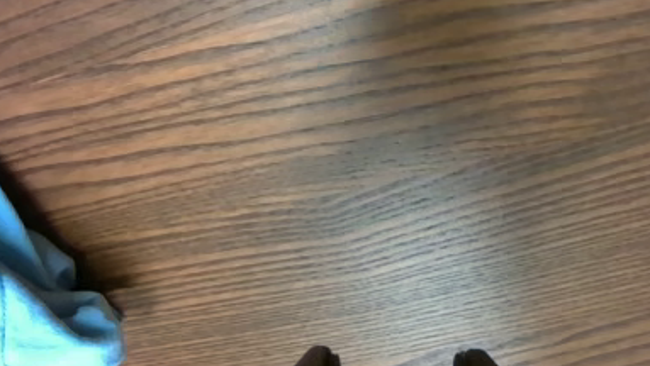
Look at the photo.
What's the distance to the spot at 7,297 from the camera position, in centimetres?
22.2 centimetres.
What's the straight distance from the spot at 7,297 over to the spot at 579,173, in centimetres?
22.3 centimetres.
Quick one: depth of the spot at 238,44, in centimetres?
20.4 centimetres.
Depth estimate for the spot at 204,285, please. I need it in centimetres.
25.4 centimetres.
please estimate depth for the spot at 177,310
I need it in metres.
0.263 metres.
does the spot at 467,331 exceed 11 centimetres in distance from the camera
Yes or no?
Yes.
